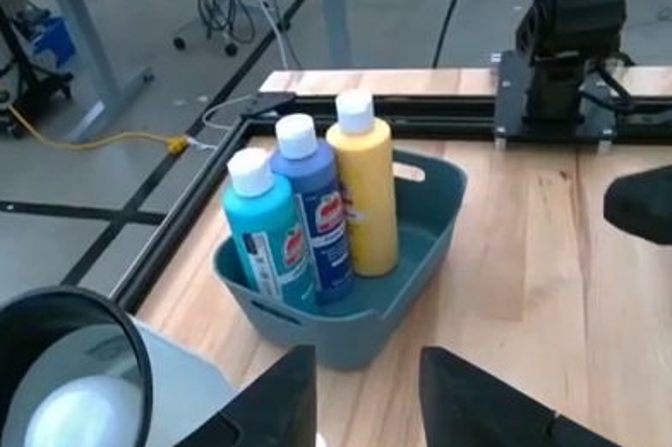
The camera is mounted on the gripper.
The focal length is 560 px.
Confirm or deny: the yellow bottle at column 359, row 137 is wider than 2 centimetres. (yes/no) Yes
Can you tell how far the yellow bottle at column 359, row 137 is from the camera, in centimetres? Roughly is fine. 41 centimetres
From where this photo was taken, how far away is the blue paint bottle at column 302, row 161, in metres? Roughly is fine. 0.41 metres
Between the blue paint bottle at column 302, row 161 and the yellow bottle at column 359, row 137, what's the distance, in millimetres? 47 millimetres
